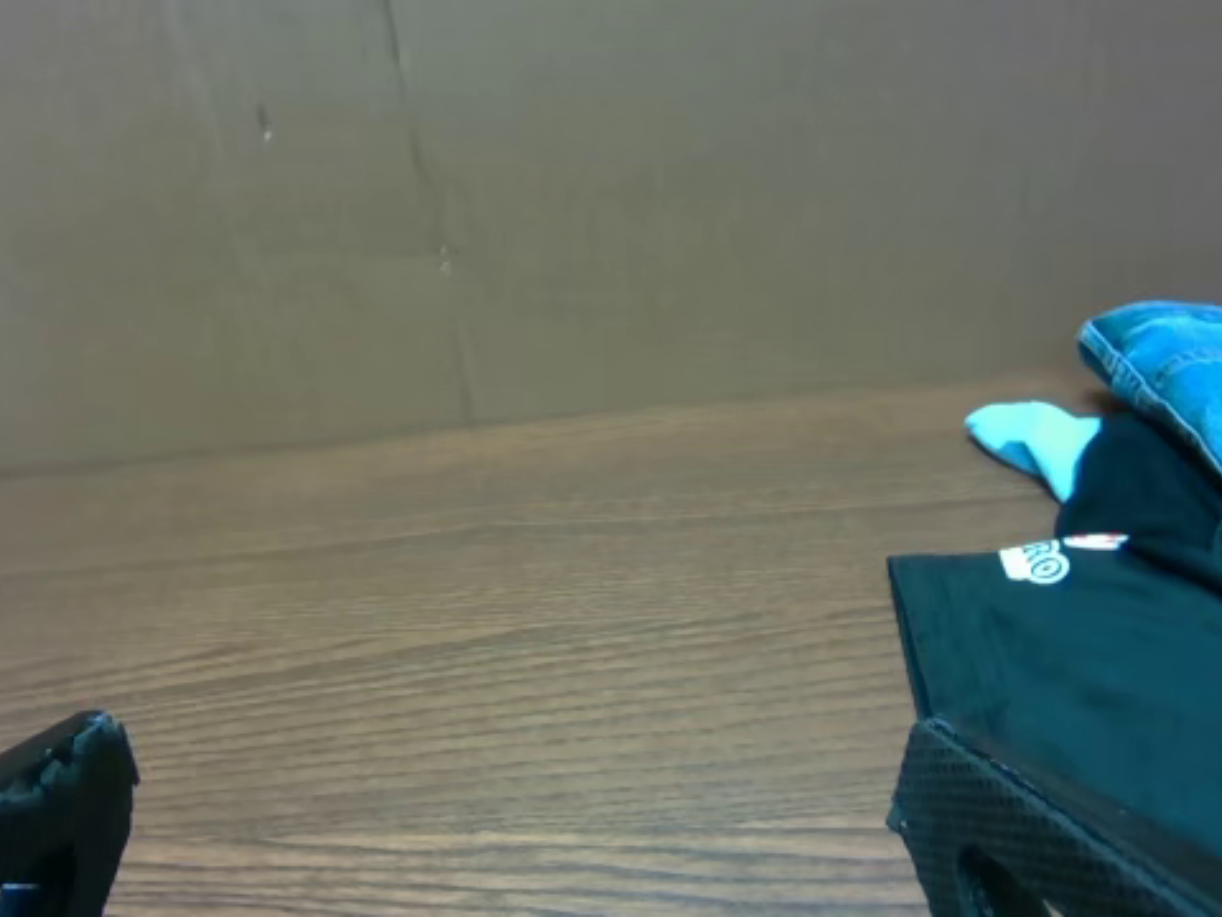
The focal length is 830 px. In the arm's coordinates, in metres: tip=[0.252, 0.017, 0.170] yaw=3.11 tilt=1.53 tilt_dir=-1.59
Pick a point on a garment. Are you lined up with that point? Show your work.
Garment: pixel (1118, 645)
Where the gripper would land if lowered straight down: below the picture
Offset right in the picture: about 0.212 m
Offset up in the picture: about 0.187 m
Picture right, in the arm's axes = (cos(yaw), sin(yaw)) = (cos(3.11), sin(3.11)) = (-1.000, 0.032)
Picture up, in the arm's axes = (-sin(yaw), cos(yaw)) = (-0.032, -1.000)
Move = offset right * picture right + offset up * picture up = 0.212 * (-1.000, 0.032) + 0.187 * (-0.032, -1.000) = (-0.218, -0.180) m
Target = tip + move = (0.252, 0.017) + (-0.218, -0.180) = (0.034, -0.163) m
Length of the move = sqrt((-0.218)^2 + (-0.180)^2) = 0.283 m
Lined up (within 0.02 m)? 0.283 >= 0.02, so no
